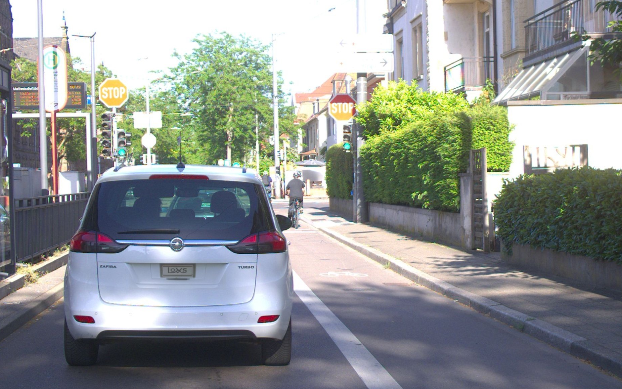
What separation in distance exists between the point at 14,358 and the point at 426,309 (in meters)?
5.66

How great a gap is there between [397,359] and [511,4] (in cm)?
3037

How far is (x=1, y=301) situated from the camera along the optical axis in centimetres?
1263

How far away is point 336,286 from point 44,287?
4310mm

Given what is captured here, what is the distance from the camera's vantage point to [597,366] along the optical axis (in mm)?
9474

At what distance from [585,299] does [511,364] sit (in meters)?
3.81

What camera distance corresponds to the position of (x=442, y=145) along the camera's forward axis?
926 inches

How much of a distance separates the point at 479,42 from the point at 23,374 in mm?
35213

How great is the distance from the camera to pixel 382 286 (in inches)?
659

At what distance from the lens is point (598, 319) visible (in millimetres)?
11505

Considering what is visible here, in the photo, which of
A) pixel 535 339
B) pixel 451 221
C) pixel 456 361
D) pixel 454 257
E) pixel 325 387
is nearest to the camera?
pixel 325 387

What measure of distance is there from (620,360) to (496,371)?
98 centimetres

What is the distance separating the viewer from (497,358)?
9853mm

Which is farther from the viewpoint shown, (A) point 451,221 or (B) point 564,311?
(A) point 451,221

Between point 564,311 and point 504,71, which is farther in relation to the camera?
point 504,71

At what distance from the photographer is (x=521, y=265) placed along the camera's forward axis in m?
17.6

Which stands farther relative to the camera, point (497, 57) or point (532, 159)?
point (497, 57)

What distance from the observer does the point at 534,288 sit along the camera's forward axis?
47.9 ft

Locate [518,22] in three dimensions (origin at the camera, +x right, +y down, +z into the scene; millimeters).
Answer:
(6601, -5431, 36571)

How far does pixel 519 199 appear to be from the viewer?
17.5 metres

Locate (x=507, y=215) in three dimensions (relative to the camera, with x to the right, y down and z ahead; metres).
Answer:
(3.12, 0.33, 18.22)

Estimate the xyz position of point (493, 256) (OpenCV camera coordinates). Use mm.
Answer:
(3055, 1039, 19305)

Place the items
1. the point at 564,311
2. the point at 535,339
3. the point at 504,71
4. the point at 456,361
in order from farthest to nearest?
1. the point at 504,71
2. the point at 564,311
3. the point at 535,339
4. the point at 456,361
